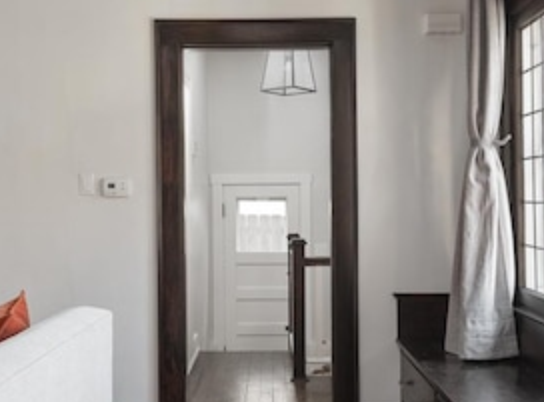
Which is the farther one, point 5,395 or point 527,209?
point 527,209

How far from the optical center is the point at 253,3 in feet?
13.0

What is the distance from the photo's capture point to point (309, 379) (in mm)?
5285

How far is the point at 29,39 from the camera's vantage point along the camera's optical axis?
13.0 feet

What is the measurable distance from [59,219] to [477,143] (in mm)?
2094

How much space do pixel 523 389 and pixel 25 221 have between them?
251cm

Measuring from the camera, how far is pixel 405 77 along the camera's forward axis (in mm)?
3962

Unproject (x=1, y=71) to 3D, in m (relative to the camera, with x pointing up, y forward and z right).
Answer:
(0.66, 3.97, -1.37)

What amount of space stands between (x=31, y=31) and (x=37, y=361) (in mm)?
2322

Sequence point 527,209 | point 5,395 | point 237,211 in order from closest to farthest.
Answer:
point 5,395 → point 527,209 → point 237,211

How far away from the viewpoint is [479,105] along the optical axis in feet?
11.6

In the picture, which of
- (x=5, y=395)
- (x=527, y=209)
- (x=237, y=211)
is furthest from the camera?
(x=237, y=211)

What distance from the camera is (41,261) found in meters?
3.99

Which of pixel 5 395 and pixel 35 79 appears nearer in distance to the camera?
pixel 5 395

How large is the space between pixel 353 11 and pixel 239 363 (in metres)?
3.05

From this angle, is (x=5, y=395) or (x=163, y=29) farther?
(x=163, y=29)

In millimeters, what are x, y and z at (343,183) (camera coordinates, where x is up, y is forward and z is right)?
(93, 3973, 363)

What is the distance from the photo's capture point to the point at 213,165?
21.7ft

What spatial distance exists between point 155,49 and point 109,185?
0.73 m

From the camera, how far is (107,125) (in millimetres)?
3976

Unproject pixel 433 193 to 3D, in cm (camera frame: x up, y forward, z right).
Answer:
(4, 397, 82)

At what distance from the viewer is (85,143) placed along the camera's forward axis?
398 cm

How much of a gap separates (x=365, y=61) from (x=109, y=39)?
131 centimetres
